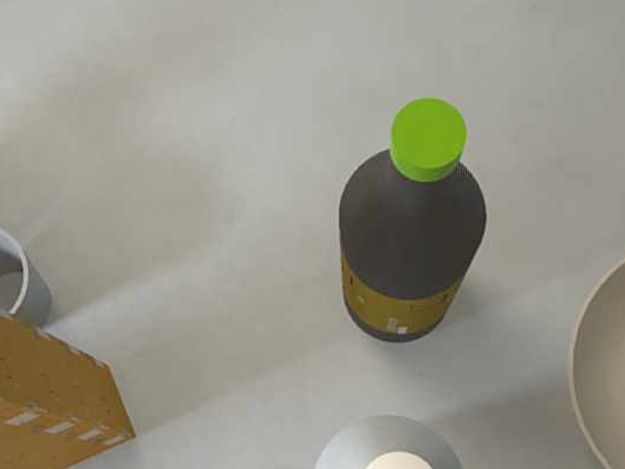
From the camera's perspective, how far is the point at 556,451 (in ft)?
2.120

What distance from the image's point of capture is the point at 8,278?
690 millimetres

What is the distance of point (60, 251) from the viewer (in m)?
0.698

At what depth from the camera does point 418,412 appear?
65.7 centimetres

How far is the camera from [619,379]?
652 millimetres

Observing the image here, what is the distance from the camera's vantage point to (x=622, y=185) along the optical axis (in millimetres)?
693
